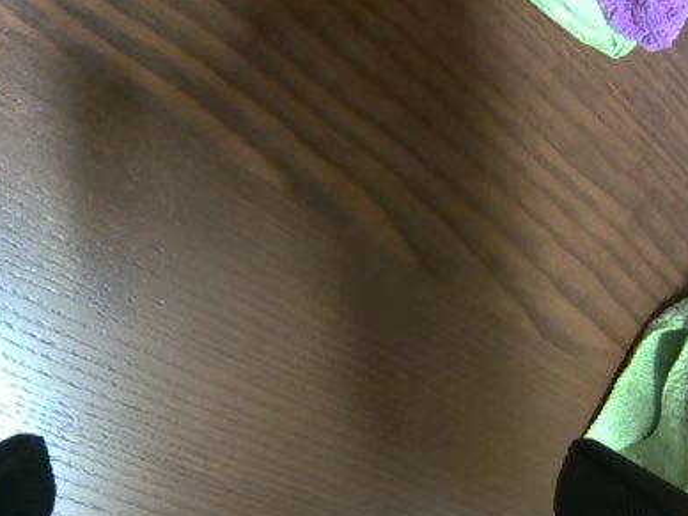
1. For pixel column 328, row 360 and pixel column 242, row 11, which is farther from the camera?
pixel column 328, row 360
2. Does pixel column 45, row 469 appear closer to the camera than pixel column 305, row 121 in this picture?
yes
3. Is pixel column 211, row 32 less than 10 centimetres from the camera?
no
